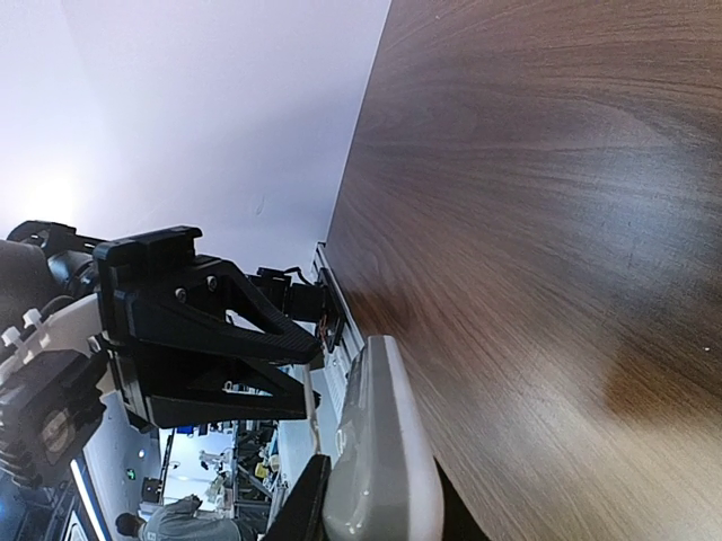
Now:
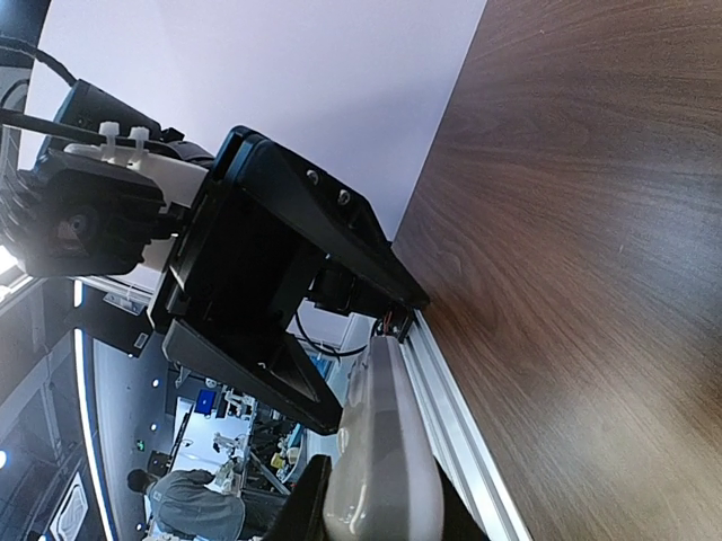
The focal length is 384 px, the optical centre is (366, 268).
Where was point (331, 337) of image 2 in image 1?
hidden
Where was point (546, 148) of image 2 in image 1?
[441, 137]
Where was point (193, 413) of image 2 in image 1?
[176, 434]
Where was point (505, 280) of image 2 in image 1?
[413, 276]
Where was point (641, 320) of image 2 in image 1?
[531, 311]
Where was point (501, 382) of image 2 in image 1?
[416, 379]
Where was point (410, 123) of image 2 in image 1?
[328, 124]
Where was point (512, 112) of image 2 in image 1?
[413, 103]
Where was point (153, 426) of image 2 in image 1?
[141, 453]
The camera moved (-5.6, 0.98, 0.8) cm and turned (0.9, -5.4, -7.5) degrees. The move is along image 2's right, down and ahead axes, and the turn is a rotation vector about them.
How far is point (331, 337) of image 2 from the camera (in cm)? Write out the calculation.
Same point in image 1: hidden, so can't triangulate
Estimated depth ≈ 89.0 cm
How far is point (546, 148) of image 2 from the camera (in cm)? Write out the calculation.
Same point in image 1: (441, 137)
Lens distortion: too large to triangulate
Estimated depth ≈ 33.2 cm
